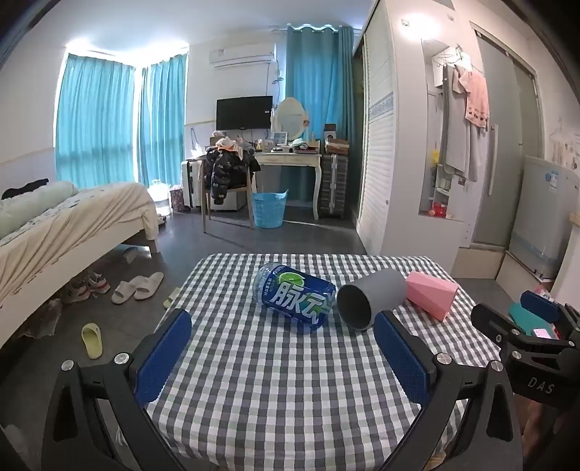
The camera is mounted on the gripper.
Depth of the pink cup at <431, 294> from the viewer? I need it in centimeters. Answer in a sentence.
The range from the camera to the pink cup at <431, 294> is 30.3 centimeters.
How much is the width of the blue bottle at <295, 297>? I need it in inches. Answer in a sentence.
The real width of the blue bottle at <295, 297> is roughly 2.6 inches.
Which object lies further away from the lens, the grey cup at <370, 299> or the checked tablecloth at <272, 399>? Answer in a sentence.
Of the grey cup at <370, 299> and the checked tablecloth at <272, 399>, the more distant from the viewpoint is the grey cup.
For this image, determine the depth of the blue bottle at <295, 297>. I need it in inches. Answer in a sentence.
The range from the camera to the blue bottle at <295, 297> is 11.6 inches.
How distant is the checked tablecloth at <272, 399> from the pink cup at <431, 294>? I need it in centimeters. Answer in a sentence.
Measured in 3D, the distance from the pink cup at <431, 294> to the checked tablecloth at <272, 399> is 29.1 centimeters.
